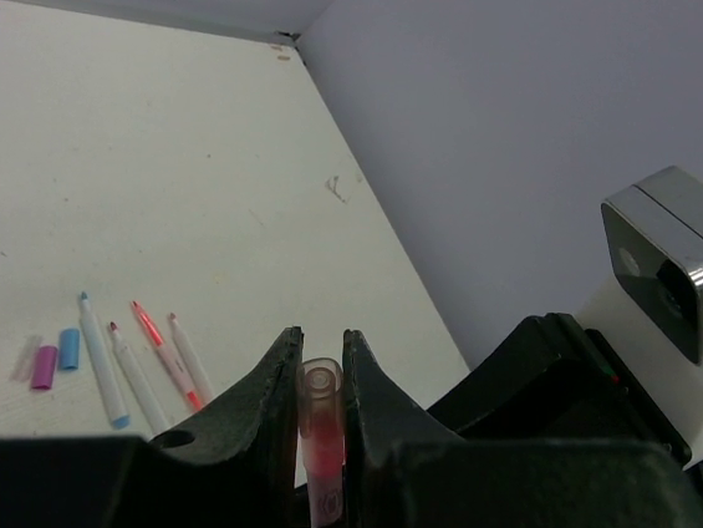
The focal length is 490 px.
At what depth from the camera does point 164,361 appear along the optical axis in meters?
0.42

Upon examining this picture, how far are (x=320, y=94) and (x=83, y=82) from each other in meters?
0.40

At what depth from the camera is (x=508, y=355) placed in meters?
0.16

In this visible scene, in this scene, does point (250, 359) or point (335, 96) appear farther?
point (335, 96)

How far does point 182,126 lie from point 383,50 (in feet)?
1.25

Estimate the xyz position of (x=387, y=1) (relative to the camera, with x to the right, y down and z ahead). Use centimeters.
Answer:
(5.7, -41.6, 75.7)

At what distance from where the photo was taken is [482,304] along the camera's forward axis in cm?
78.7

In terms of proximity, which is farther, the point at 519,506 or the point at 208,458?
the point at 208,458

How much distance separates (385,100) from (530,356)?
2.327ft

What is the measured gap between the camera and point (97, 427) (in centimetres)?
36.8

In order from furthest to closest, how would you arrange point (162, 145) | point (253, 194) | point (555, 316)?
point (253, 194) > point (162, 145) > point (555, 316)

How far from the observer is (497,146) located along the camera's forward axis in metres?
0.71

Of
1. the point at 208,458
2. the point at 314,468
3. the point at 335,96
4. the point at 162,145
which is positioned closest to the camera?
the point at 208,458

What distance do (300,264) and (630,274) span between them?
0.48m

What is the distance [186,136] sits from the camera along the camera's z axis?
552 millimetres

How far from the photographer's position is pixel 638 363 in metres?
0.15

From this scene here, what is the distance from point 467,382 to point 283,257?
1.415ft

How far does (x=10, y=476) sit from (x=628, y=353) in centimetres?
16.3

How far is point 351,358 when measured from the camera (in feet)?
0.38

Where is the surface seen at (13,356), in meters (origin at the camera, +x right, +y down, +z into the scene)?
(-0.243, 0.066, 0.348)

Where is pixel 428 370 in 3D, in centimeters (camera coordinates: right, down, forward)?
(10.9, 15.0, 69.0)

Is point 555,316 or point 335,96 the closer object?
point 555,316

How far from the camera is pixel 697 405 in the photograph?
13.4 centimetres
